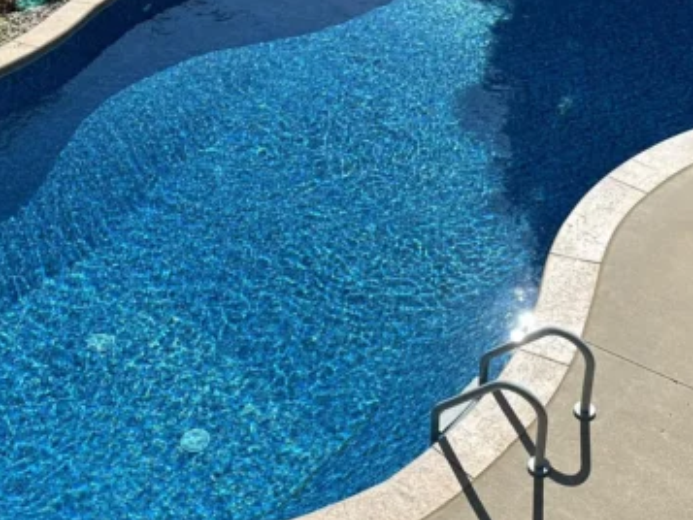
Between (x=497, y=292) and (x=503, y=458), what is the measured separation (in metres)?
2.26

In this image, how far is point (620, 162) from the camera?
384 inches

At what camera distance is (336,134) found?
10.3 m

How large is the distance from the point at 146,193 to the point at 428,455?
459 centimetres

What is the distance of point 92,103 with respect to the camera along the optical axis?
36.8 feet

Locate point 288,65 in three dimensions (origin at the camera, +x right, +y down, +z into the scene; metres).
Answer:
(-0.69, -2.32, 11.55)

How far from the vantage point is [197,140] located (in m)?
10.5

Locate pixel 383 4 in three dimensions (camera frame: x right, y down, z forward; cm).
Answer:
(48, -331, 1258)

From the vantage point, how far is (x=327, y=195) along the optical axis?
9.57 meters

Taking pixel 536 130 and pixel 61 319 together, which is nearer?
pixel 61 319

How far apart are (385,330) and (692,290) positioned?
8.08ft

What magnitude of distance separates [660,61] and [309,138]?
4152 millimetres

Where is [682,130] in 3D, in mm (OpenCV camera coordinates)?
(3471, -1335, 9995)

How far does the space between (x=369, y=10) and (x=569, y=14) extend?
2521 mm

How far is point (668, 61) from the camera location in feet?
36.1

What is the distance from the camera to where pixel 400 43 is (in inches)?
463

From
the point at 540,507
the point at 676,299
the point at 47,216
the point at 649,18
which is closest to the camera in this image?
the point at 540,507

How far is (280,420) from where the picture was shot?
7.60 meters

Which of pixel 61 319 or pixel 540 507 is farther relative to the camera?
pixel 61 319

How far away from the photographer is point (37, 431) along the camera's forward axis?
765cm

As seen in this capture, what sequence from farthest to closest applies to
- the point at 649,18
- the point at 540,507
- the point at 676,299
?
the point at 649,18 > the point at 676,299 > the point at 540,507

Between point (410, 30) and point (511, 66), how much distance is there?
4.97ft

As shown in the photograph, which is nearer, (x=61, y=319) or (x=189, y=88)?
(x=61, y=319)
